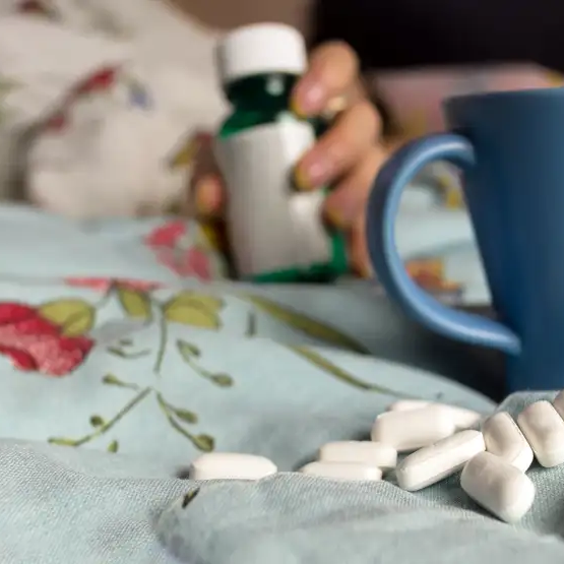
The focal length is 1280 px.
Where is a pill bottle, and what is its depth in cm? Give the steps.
Location: (269, 162)
Opposite edges: (251, 25), (288, 282)
Size in pixels = sqrt((288 - 251)^2 + (282 - 25)^2) = 260 px
Physical size ≈ 10.9 cm
Depth = focal length * physical size / size in pixels = 1280 * 10.9 / 260 = 53.7 cm
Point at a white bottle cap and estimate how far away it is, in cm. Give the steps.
Location: (260, 52)
Opposite edges: (216, 58), (304, 46)
Size in pixels = sqrt((304 - 216)^2 + (58 - 46)^2) = 89 px
Physical size ≈ 3.7 cm
Depth = focal length * physical size / size in pixels = 1280 * 3.7 / 89 = 53.2 cm
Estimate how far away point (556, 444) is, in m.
0.34
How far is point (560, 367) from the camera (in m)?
0.41
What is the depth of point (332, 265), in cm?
55.6
